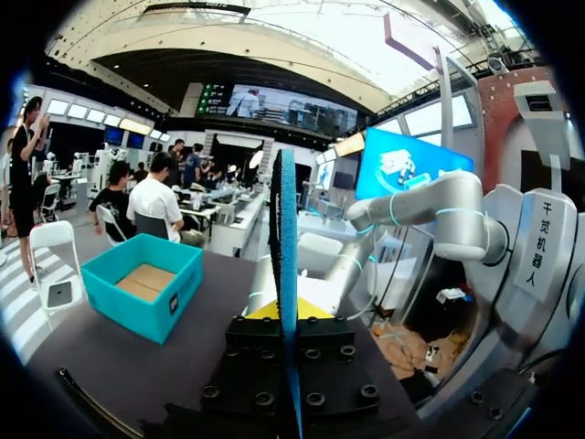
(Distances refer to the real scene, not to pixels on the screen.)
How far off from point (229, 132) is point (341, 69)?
455.2 centimetres

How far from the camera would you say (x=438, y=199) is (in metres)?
0.320

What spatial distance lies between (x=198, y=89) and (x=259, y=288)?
26.766ft

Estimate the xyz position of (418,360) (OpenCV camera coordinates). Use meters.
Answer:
(1.178, 1.267, 1.154)

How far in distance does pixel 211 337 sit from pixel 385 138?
1.726 metres

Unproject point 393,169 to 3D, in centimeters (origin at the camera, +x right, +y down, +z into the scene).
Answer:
(84.6, -44.7, 139.3)

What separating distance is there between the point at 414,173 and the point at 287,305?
1660mm

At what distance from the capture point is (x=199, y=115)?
19.111 ft

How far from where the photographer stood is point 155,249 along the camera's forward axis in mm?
647

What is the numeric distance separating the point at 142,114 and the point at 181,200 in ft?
19.816

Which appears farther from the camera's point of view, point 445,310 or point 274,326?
point 445,310

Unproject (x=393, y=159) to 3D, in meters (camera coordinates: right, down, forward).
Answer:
(0.849, -0.532, 1.379)

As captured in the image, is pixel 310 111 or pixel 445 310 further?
pixel 310 111

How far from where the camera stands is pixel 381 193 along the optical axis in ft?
4.778

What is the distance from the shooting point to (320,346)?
0.072 m

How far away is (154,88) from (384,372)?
8314 mm

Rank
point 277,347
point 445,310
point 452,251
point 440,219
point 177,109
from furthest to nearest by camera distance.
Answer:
point 177,109, point 445,310, point 440,219, point 452,251, point 277,347

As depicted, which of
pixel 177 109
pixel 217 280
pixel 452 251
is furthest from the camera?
pixel 177 109

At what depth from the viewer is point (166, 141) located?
616.4 centimetres

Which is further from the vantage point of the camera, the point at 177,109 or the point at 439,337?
the point at 177,109

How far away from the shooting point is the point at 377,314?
5.868 ft

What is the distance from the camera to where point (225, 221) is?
2514 mm

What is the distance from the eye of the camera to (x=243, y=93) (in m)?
5.722
